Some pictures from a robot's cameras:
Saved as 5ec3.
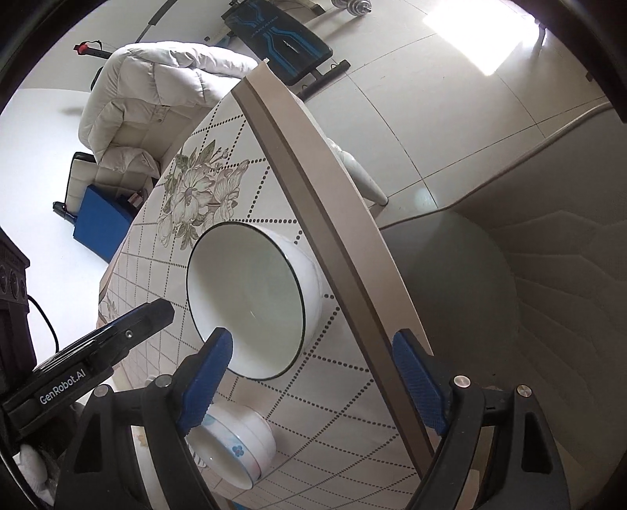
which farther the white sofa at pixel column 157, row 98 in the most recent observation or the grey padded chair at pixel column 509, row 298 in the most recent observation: The white sofa
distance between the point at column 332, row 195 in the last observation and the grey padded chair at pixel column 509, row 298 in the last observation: 40.3 cm
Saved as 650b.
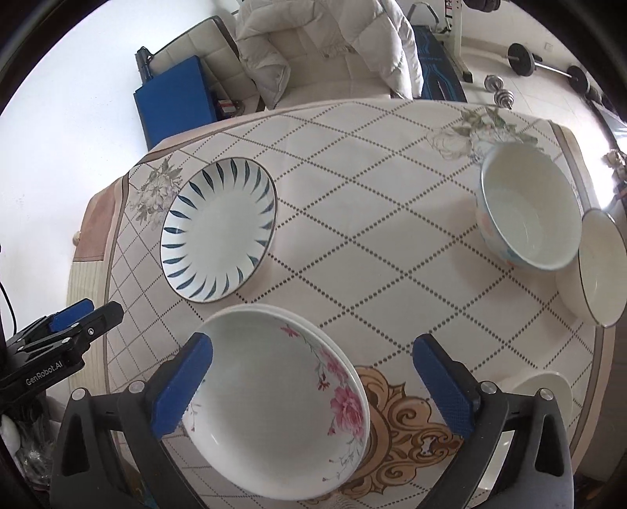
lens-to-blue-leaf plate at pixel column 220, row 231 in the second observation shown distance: 28.1 cm
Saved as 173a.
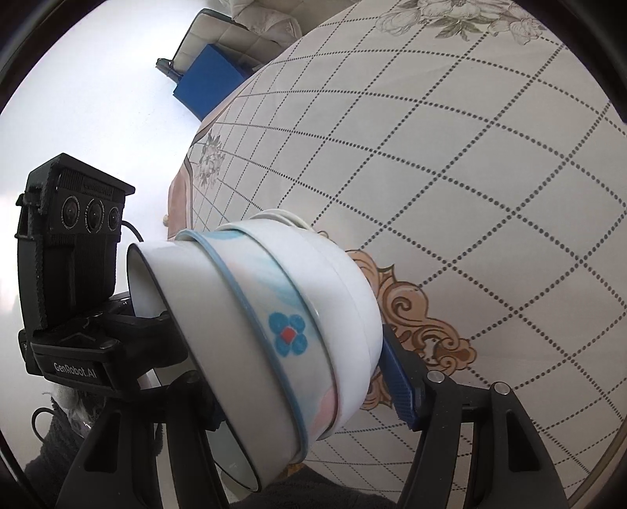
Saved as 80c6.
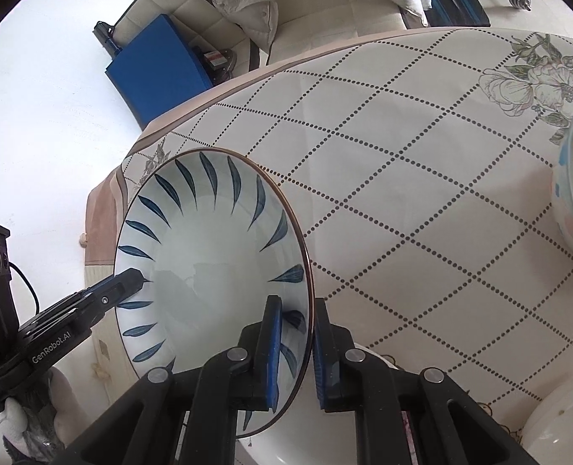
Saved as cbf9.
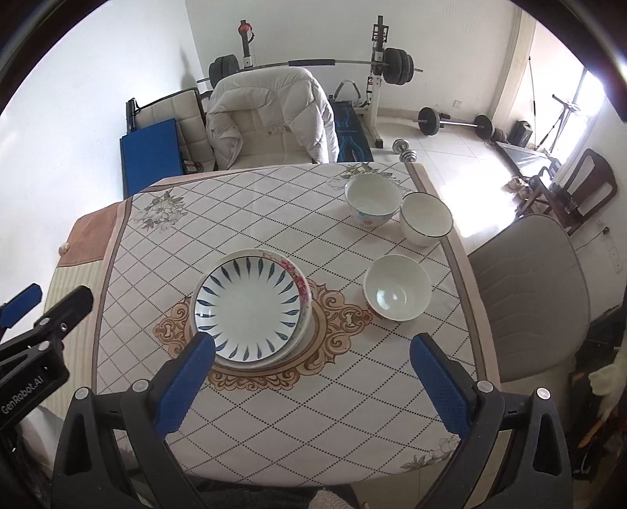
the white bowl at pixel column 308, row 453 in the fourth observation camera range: 19.9 cm
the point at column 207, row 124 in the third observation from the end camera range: 46.8 cm
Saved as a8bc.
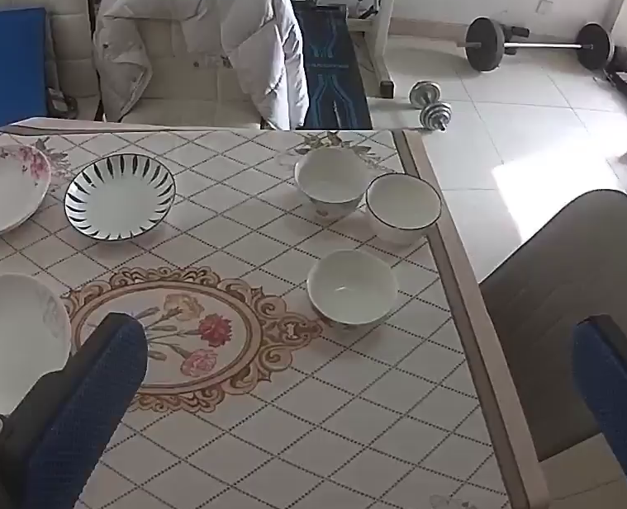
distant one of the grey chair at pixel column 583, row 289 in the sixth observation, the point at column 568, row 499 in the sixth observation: The point at column 568, row 499 in the sixth observation
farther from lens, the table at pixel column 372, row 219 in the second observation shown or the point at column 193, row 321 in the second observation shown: The point at column 193, row 321 in the second observation shown
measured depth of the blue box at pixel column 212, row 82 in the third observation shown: 72.3 cm
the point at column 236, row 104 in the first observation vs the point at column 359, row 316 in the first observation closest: The point at column 359, row 316 in the first observation
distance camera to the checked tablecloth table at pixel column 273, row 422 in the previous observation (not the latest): 32.1 cm
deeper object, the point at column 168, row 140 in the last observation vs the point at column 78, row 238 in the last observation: The point at column 168, row 140 in the last observation
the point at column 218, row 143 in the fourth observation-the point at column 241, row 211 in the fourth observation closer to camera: The point at column 241, row 211 in the fourth observation
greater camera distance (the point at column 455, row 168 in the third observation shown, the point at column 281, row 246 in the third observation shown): The point at column 455, row 168 in the third observation shown
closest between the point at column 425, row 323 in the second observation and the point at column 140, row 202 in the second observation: The point at column 425, row 323 in the second observation
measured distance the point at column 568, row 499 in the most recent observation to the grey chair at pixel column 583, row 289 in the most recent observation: 78.7 cm
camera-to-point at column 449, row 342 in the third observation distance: 15.9 cm
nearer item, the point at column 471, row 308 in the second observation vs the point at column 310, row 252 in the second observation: The point at column 471, row 308 in the second observation
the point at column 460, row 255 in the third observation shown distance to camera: 14.9 cm
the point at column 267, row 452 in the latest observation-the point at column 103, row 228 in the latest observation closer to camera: The point at column 267, row 452 in the latest observation
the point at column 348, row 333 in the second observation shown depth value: 21.6 cm
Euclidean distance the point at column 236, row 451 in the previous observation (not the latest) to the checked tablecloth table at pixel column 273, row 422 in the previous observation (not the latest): 8.9 cm
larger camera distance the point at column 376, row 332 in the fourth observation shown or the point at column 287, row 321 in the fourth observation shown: The point at column 376, row 332 in the fourth observation shown
